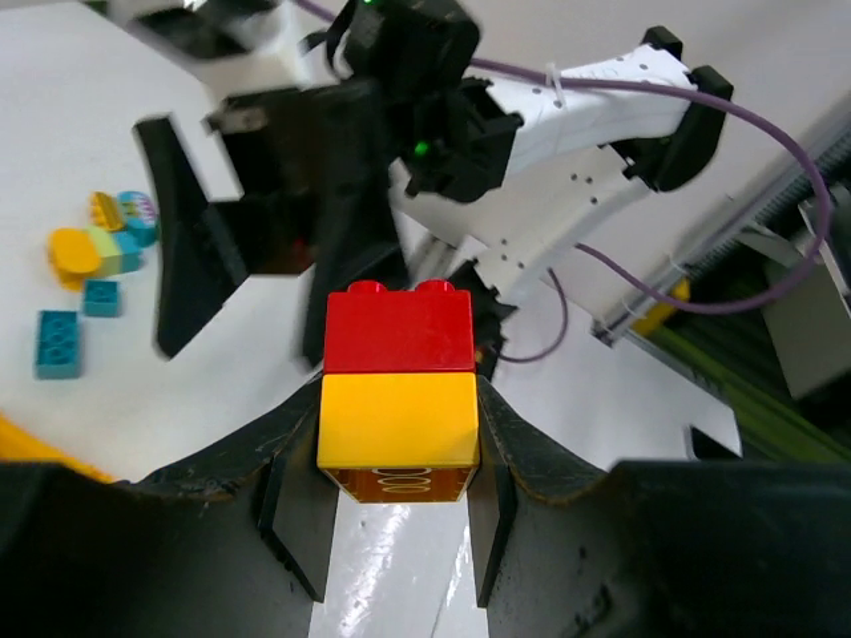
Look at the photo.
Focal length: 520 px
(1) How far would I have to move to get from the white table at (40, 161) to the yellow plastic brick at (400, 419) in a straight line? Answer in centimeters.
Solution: 70.8
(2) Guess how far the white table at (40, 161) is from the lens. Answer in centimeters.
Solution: 60.9
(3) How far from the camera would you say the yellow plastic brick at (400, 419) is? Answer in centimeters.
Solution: 10.5
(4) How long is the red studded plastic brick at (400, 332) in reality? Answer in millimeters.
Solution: 32
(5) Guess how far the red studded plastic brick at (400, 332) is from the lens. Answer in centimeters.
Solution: 11.4
